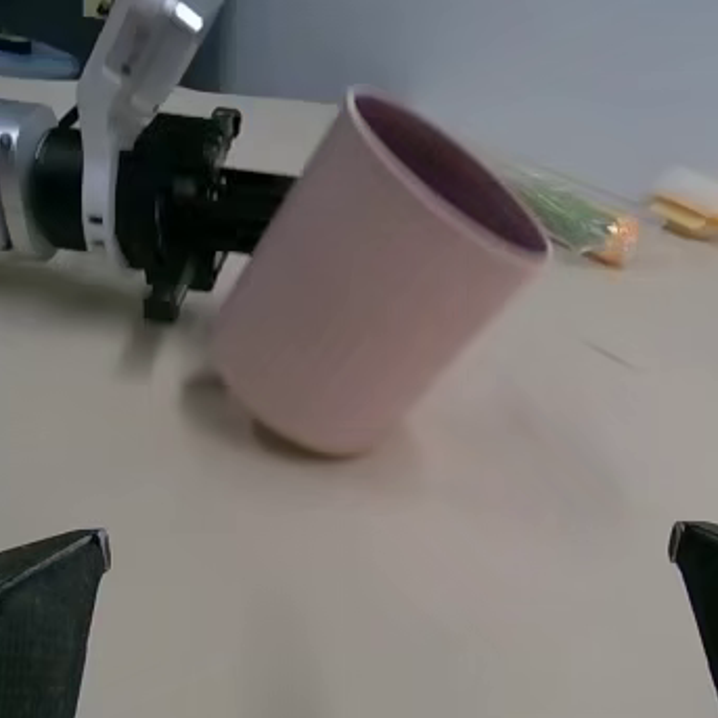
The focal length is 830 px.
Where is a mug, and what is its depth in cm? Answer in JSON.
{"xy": [359, 277], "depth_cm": 24.5}
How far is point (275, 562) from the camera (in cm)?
23.6
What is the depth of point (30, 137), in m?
0.306
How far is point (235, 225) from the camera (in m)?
0.314
